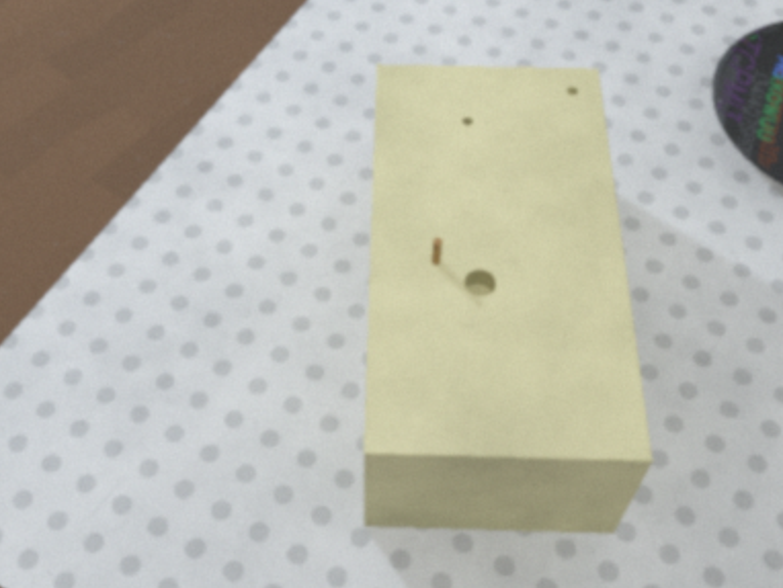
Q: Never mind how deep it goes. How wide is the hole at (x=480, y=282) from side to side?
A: 1.4 cm
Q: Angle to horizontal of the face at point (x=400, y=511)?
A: 90 degrees
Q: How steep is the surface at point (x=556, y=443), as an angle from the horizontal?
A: 0 degrees
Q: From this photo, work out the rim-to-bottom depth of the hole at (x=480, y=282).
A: 1.2 cm
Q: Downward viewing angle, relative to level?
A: 57 degrees
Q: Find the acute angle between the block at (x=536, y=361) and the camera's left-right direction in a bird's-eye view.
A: 89 degrees
